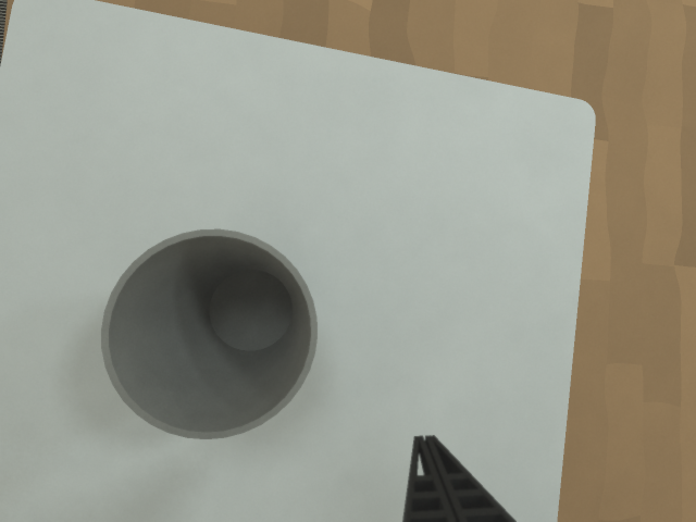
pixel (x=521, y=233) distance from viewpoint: 26.7 cm
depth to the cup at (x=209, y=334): 22.6 cm
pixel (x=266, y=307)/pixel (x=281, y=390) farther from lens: pixel (x=266, y=307)
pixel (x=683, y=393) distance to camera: 27.8 cm
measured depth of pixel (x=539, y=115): 27.3 cm
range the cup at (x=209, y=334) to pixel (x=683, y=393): 38.0 cm
